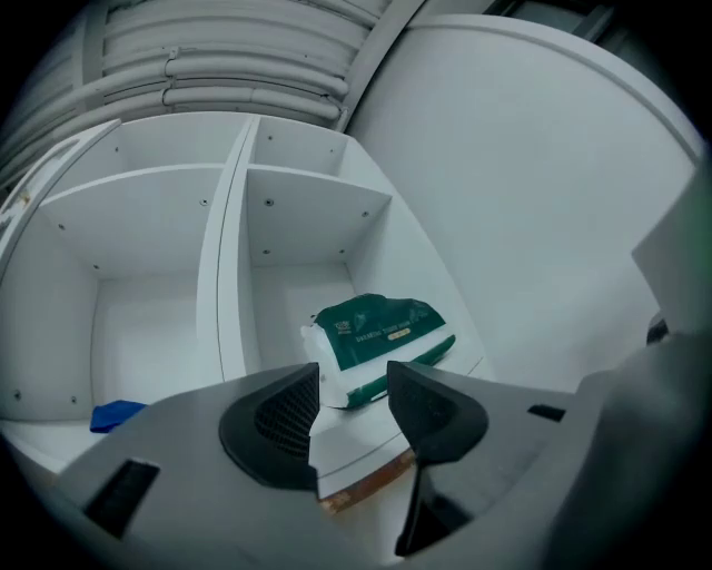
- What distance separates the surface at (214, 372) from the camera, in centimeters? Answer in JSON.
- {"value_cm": 7.9}
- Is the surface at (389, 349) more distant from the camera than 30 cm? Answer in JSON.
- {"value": false}
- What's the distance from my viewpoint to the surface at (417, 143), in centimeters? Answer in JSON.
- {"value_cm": 58.5}
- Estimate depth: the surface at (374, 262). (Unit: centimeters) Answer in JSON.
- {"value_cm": 38.1}
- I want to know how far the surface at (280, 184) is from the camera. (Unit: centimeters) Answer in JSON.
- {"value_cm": 21.3}
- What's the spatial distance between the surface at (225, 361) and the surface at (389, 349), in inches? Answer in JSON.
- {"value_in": 5.2}
